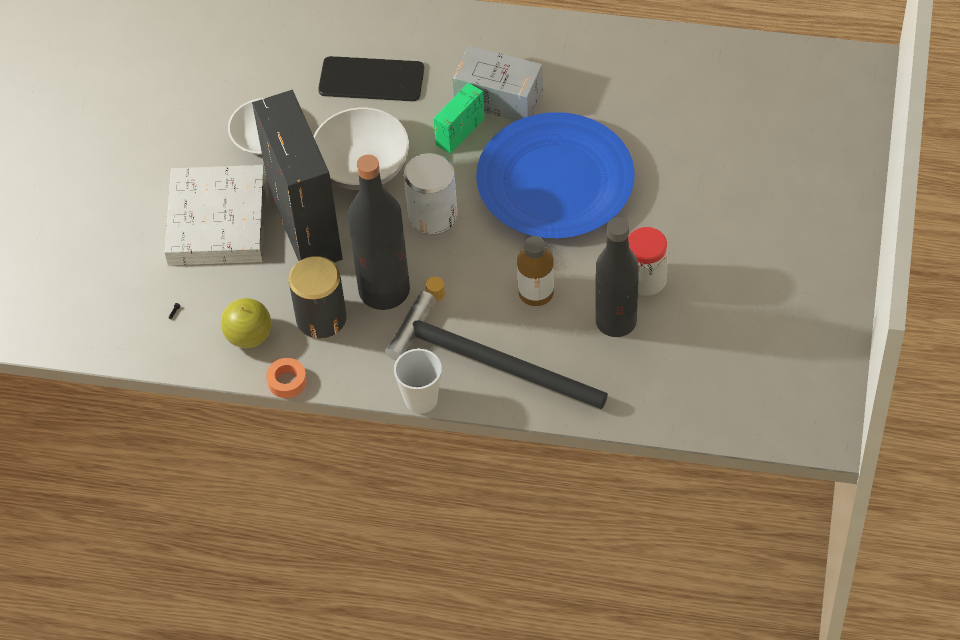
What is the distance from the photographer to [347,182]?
11.333 feet

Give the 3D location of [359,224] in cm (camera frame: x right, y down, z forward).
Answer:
(-16.8, -13.3, 317.2)

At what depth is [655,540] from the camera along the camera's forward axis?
3.998 meters

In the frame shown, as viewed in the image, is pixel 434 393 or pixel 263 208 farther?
pixel 263 208

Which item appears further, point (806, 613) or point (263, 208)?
point (806, 613)

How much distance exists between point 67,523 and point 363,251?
3.677ft

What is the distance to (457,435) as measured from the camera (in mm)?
4133

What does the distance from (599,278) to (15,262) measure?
88.8cm

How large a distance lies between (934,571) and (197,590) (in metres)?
1.281

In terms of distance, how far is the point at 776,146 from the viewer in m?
3.468

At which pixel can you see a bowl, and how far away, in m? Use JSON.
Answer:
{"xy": [358, 140], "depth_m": 3.498}

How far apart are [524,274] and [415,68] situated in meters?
0.479

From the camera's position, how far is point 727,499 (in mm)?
4037

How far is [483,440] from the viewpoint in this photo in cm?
412.5

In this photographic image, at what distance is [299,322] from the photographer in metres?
3.290

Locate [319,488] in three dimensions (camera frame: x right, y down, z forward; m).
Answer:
(-0.288, 0.302, 4.082)

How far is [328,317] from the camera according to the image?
3262 mm

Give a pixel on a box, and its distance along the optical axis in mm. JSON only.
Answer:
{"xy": [216, 215], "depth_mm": 3395}
